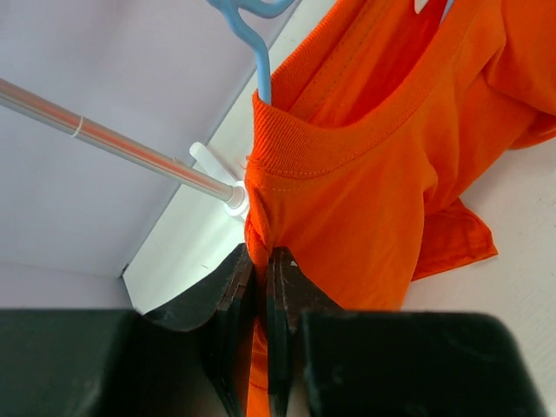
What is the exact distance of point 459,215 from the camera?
31.9cm

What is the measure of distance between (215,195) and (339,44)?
354mm

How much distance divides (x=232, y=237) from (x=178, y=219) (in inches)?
6.40

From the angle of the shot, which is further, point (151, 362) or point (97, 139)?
point (97, 139)

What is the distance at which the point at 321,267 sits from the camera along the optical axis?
0.522 ft

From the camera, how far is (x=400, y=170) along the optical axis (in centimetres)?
18.3

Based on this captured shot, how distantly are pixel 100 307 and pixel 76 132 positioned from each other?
1.429 ft

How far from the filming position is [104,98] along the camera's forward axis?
0.54 m

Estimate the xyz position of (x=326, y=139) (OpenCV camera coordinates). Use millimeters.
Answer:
(20, -29, 130)

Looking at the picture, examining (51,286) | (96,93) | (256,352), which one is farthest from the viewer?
(51,286)

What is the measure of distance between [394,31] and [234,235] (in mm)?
402

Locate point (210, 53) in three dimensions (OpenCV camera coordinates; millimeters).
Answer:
(-110, -277, 584)

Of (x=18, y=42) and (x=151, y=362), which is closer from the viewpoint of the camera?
(x=151, y=362)

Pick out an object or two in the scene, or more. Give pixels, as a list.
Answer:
- thin hanger (262, 73)

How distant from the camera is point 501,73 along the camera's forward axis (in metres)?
0.23

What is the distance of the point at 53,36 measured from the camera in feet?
1.52

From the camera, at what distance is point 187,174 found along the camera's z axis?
427mm

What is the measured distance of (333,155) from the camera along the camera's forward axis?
0.450 ft
